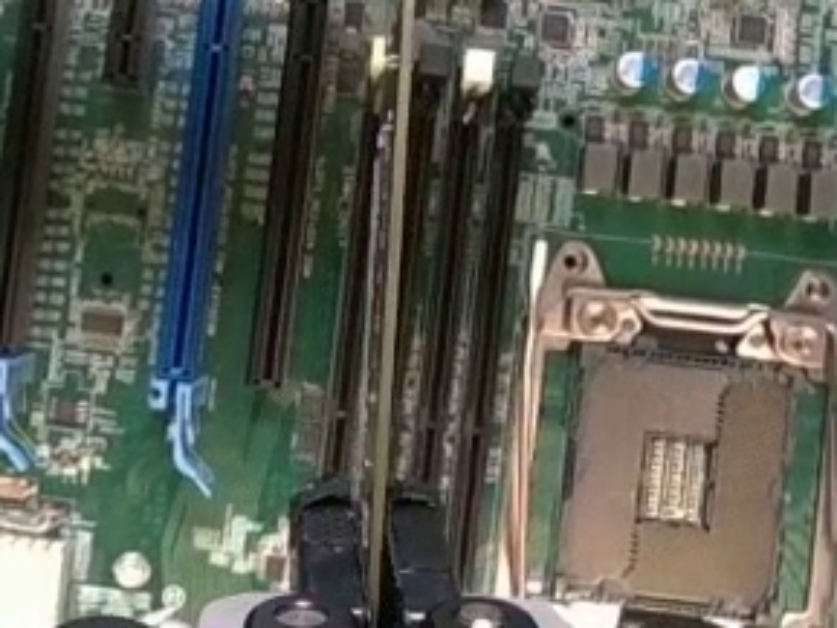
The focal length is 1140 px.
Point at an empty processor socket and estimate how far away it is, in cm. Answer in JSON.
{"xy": [670, 473], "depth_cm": 25.8}
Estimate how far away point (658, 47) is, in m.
0.27
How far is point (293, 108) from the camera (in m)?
0.26
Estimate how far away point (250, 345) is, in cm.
25.4
